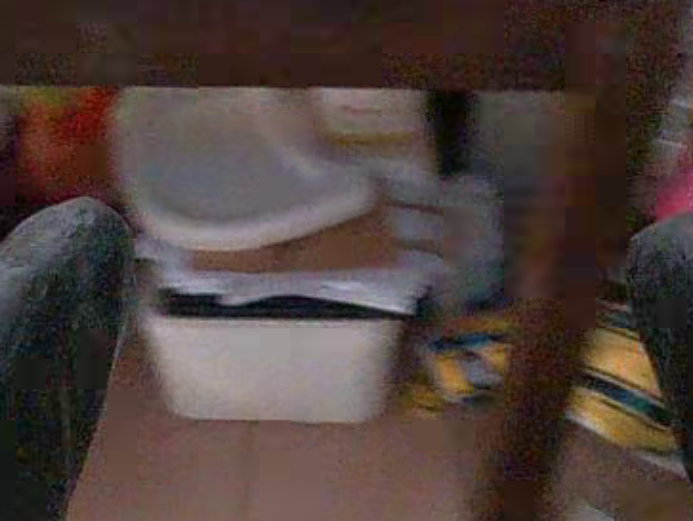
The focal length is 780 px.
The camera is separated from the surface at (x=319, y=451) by 100cm.
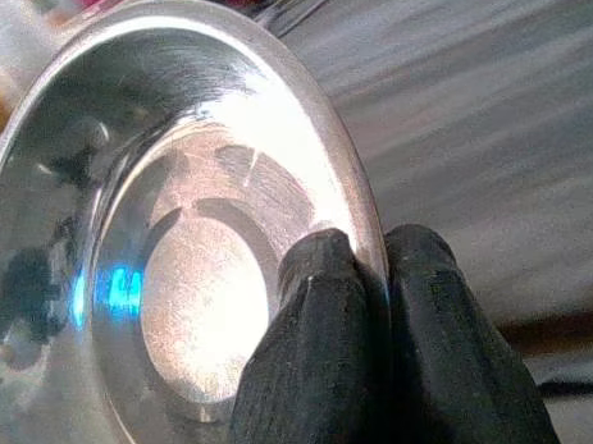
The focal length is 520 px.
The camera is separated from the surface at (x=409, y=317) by 7cm.
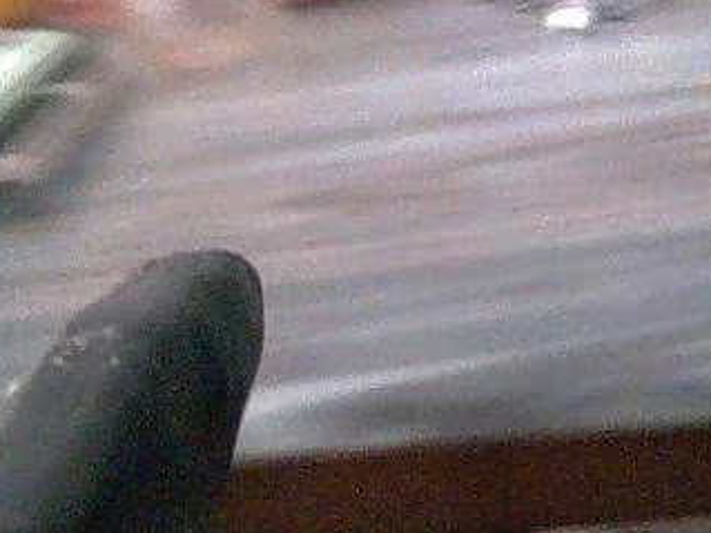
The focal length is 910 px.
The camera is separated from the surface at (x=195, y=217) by 32cm.
